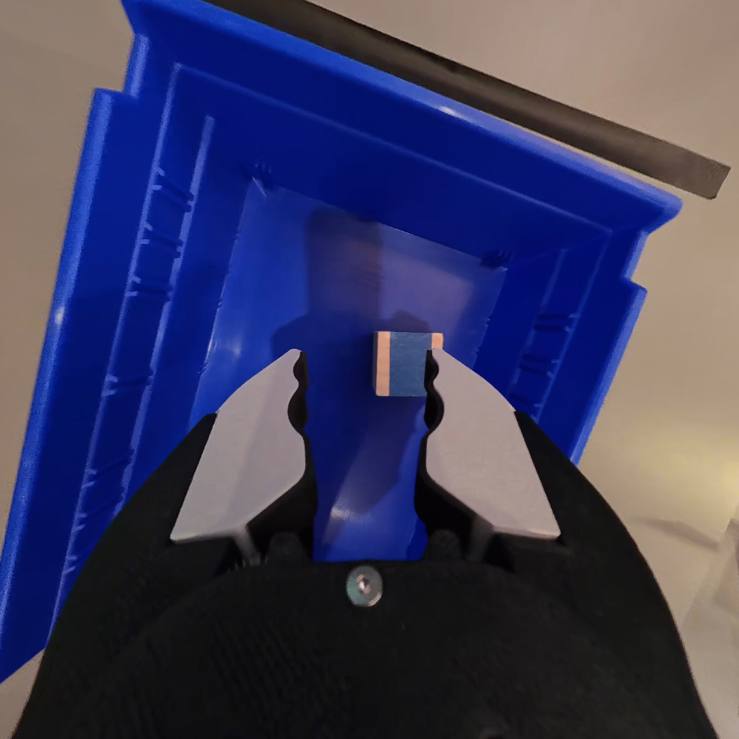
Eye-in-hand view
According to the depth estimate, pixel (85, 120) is 7.6 inches from the camera.
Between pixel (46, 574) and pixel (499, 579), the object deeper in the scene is pixel (46, 574).
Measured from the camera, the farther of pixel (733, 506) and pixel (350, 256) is pixel (733, 506).
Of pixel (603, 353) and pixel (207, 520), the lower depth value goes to pixel (207, 520).
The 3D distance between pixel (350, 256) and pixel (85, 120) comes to 7.2 inches.
